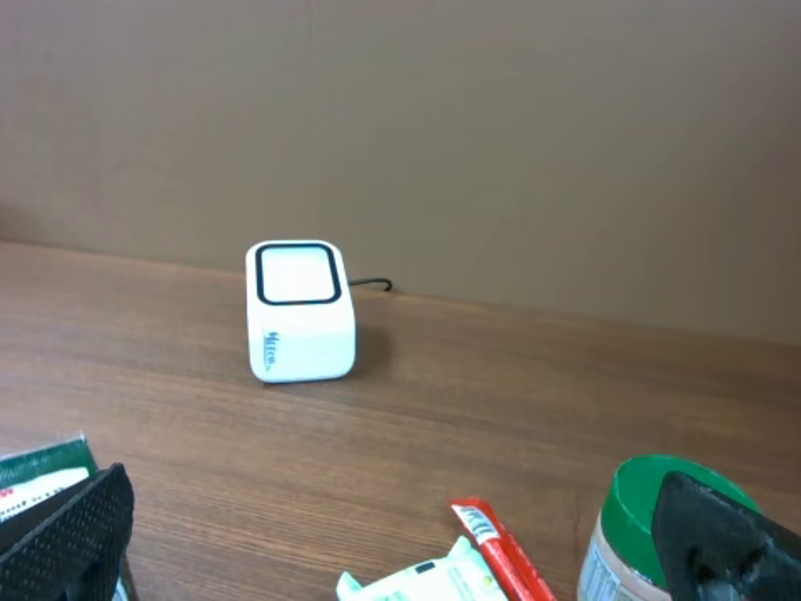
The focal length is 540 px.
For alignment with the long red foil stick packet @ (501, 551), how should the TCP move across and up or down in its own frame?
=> 5.7 cm to the right and 17.1 cm down
